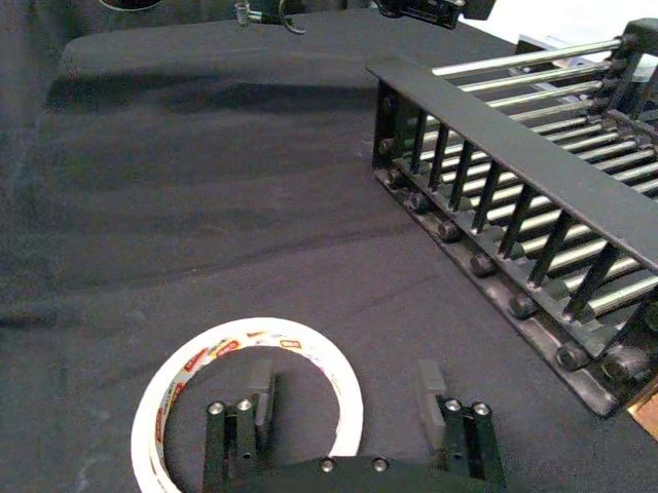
How far back from the lens is the white tape near [351, 404] in cm? Just the number.

17.1

How far back from the lens is point [471, 258] in cm? Just the number.

23.7

From the camera, how far is the black box near [524, 195] in cm? Just the number.

18.3

Less than 5.1 cm between the lens and point [373, 463]?

No

Estimate the distance between the camera and point [401, 446]. In cm, please. Just the number.

16.6

Tell me the distance from the viewpoint to point [518, 268]. In cm, please. Just the number.

21.1

